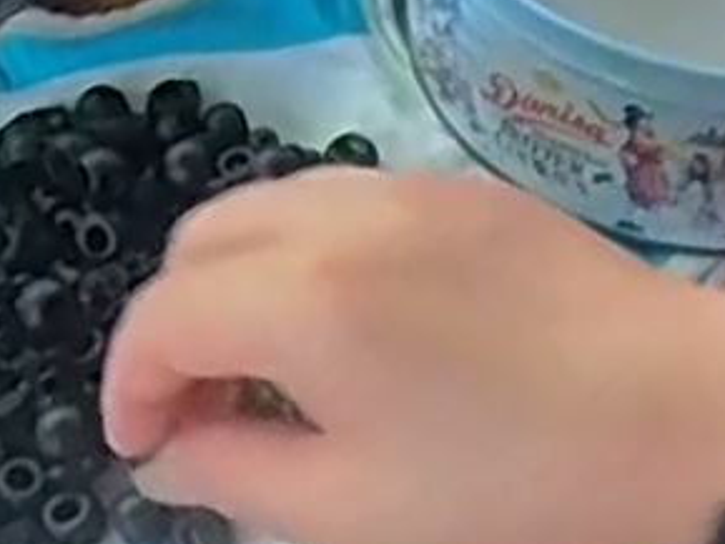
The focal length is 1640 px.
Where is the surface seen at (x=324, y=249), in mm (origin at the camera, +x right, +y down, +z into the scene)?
(-7, -4, 319)

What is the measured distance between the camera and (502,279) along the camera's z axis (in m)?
0.314

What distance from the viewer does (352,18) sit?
508 millimetres

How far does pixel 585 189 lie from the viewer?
449 mm

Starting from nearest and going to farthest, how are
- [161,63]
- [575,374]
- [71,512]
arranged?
[575,374] → [71,512] → [161,63]

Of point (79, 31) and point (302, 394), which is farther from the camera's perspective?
point (79, 31)

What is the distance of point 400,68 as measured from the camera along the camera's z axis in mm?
499

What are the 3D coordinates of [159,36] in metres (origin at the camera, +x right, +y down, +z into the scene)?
(-0.062, -0.072, 0.506)

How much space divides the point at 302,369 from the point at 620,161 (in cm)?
14.5

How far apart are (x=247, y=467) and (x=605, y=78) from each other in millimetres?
143

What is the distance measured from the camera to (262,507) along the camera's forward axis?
13.47 inches

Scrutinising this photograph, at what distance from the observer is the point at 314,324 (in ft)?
1.053

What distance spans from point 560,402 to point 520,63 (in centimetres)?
14.3

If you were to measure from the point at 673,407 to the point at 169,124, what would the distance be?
0.708ft

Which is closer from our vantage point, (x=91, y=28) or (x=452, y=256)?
(x=452, y=256)

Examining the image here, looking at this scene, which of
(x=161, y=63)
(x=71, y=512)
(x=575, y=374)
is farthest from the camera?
(x=161, y=63)

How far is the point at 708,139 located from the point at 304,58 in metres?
0.138

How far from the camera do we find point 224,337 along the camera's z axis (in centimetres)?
33.1

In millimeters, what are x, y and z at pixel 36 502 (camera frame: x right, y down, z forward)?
(-81, 57, 422)

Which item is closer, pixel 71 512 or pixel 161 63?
pixel 71 512

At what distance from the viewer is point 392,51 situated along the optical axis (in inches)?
19.79

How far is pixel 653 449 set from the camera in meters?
0.311

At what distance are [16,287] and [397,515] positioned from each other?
0.161 m
